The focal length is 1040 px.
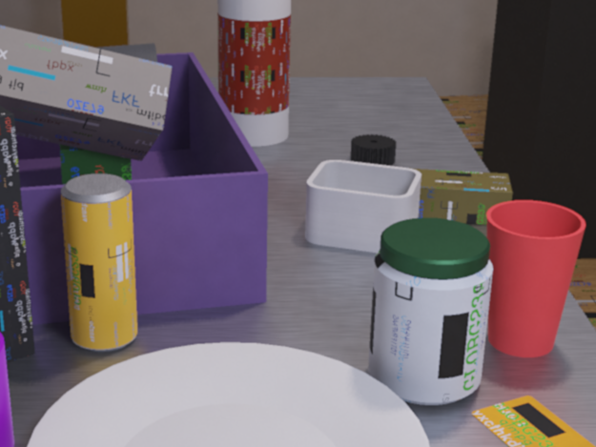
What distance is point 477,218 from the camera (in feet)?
3.51

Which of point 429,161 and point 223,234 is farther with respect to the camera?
point 429,161

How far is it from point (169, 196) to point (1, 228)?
143 millimetres

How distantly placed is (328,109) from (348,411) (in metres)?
0.74

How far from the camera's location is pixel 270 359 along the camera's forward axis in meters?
0.79

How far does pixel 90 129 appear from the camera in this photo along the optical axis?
3.132ft

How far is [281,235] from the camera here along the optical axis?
3.402 feet

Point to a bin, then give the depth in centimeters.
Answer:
[359, 210], 99.4 centimeters

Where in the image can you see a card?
[540, 436]

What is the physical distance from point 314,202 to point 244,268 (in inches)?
5.60

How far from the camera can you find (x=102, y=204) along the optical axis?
2.531ft

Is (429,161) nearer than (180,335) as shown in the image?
No

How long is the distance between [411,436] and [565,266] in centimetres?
19.7

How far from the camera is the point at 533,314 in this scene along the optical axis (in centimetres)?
81.4

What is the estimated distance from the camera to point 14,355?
80.8 centimetres

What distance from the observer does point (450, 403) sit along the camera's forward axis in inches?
30.37

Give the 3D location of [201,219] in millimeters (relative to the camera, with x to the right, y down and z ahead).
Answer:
(-80, -3, 862)

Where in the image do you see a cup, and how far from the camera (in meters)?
(529, 274), 0.797 meters

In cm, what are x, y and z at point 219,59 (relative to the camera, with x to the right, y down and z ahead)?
(-9.5, -19.9, 126.2)
